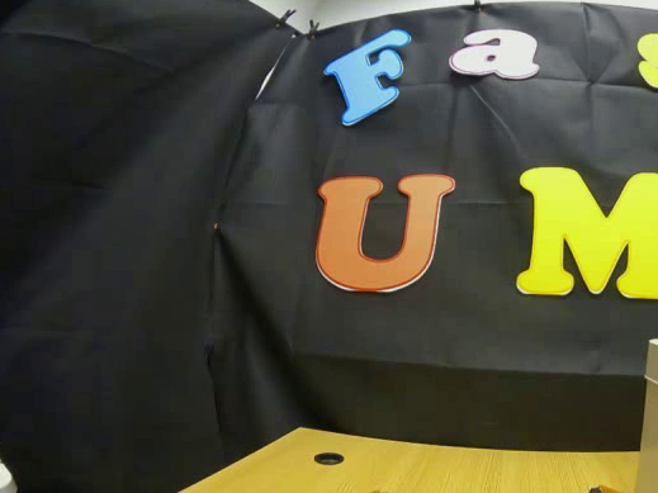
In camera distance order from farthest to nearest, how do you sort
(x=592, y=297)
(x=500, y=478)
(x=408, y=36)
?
1. (x=408, y=36)
2. (x=592, y=297)
3. (x=500, y=478)

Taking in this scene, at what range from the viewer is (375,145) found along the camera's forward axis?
3.008ft

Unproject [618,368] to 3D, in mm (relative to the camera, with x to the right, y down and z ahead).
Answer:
(504, 237, 551)

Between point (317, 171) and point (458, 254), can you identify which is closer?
point (458, 254)

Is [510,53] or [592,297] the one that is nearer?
[592,297]

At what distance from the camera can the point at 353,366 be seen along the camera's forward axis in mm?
785

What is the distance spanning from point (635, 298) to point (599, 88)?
569 millimetres

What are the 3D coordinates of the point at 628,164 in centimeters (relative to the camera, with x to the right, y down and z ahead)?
(56.8, -22.6, 64.7)

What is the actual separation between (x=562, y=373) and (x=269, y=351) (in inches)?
24.36

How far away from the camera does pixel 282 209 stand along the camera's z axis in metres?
0.925

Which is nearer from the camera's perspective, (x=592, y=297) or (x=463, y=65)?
(x=592, y=297)

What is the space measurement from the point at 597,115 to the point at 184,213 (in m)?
0.926

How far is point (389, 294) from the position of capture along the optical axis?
2.599ft

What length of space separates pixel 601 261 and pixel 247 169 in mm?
827

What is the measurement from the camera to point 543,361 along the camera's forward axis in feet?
2.037

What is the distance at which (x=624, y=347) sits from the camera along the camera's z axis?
0.557 meters

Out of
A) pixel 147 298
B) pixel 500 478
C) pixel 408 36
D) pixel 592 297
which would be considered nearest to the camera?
pixel 500 478

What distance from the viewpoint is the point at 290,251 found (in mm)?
903

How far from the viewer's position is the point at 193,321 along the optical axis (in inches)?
34.73

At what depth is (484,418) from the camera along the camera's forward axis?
0.640 meters

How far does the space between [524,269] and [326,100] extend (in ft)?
2.342

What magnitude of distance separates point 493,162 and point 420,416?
1.977ft

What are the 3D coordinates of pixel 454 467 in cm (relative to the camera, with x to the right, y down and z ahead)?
(18.0, 40.6, 54.6)
